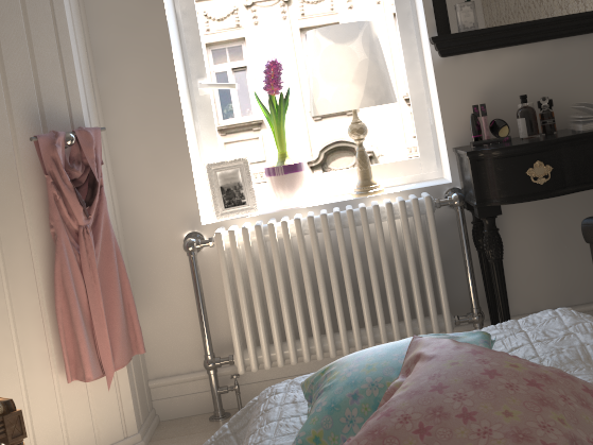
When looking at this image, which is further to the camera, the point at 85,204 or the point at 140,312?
the point at 140,312

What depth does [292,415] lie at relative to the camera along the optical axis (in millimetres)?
1733

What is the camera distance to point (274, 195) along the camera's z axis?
11.8 ft

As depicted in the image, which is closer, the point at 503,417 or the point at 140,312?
the point at 503,417

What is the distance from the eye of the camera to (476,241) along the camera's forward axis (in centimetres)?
345

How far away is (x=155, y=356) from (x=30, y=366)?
610mm

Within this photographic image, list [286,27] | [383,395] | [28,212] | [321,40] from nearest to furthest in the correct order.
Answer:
[383,395] → [28,212] → [321,40] → [286,27]

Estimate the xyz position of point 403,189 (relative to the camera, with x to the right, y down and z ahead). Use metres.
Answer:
(0.41, -0.12, 3.54)

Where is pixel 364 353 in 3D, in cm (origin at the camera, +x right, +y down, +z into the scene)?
(11, 21, 156)

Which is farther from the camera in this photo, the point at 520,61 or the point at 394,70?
the point at 394,70

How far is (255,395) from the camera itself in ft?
11.8

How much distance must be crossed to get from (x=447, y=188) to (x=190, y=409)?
1261 mm

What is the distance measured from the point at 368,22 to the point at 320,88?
306mm

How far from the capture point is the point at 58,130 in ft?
10.4

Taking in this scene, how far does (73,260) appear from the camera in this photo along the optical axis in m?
3.12

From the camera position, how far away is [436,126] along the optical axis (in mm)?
3681

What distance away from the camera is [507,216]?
3.50 meters

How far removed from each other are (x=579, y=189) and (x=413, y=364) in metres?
1.89

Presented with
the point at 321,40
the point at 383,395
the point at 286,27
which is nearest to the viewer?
the point at 383,395

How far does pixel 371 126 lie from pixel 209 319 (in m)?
0.98

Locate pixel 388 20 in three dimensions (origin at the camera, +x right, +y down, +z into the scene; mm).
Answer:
(368, -806, 3680)

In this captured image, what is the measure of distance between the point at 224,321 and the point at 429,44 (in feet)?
4.23

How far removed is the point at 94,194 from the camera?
3.19 m
